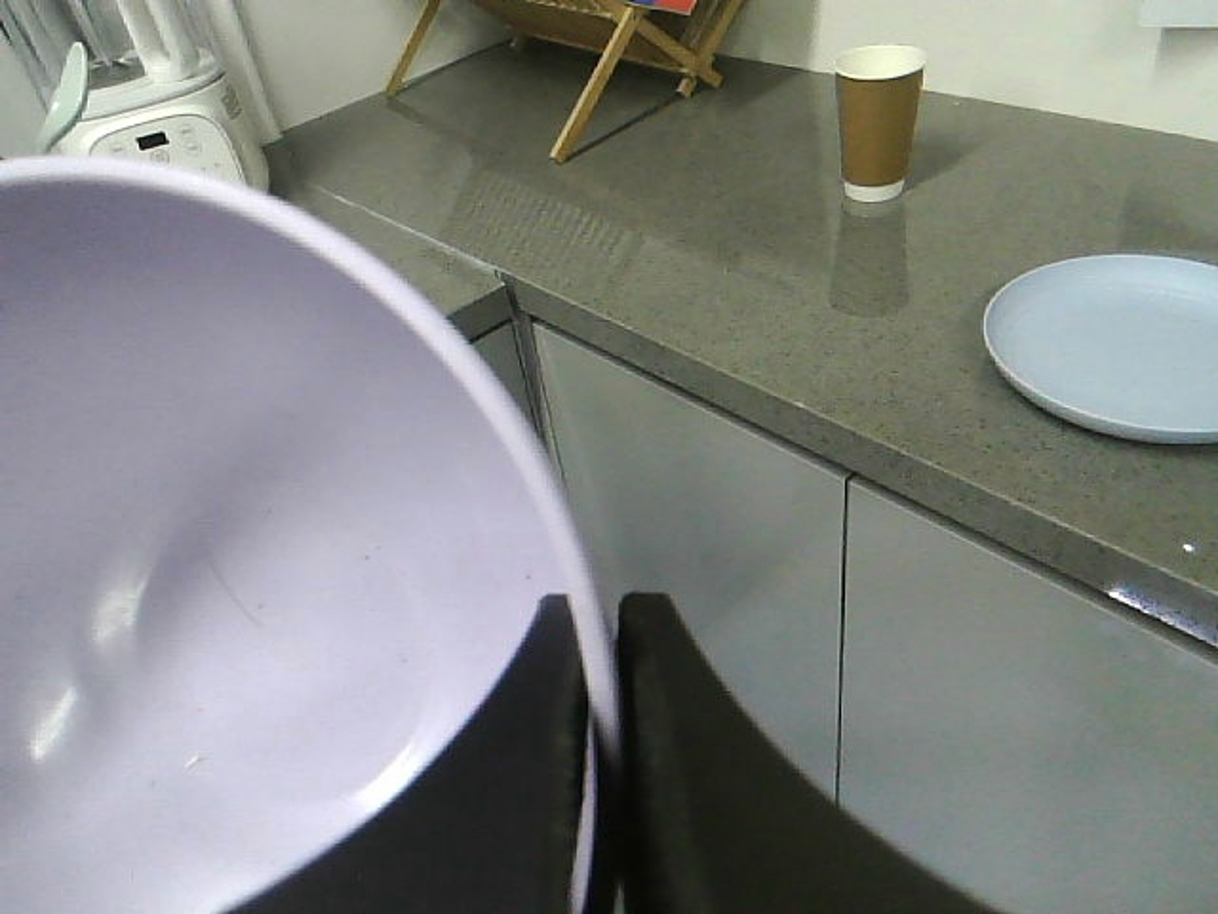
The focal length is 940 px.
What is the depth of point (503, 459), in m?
0.134
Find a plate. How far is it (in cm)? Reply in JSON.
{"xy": [1106, 341], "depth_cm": 72.2}
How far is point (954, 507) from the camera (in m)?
0.663
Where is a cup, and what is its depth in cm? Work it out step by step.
Location: (878, 75)
Edge pixels: (881, 46), (881, 200)
Apparent size = 200 - 46 = 154 px
Actual size ~ 14.9 cm
Distance from the camera = focal length * actual size / apparent size = 940 * 14.9 / 154 = 90.9 cm
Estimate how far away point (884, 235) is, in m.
0.910
